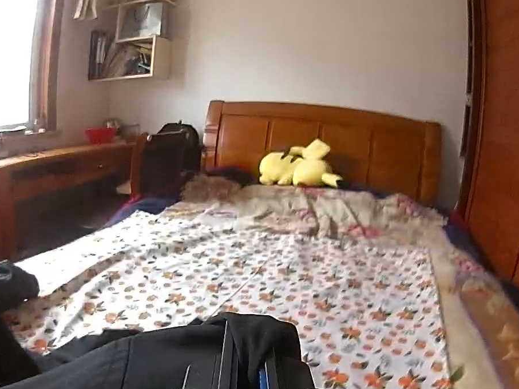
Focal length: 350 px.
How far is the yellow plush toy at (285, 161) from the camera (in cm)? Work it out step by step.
True size ≈ 37.7 cm
Opposite edges: (261, 161), (327, 163)
Size in the image = √((327 − 261)² + (163 − 161)²) = 66 px
Distance = focal length × true size ÷ size in the image = 350 × 37.7 ÷ 66 = 199.9 cm
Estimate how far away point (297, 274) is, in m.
0.999
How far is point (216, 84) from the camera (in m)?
2.207
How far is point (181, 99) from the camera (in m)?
2.302
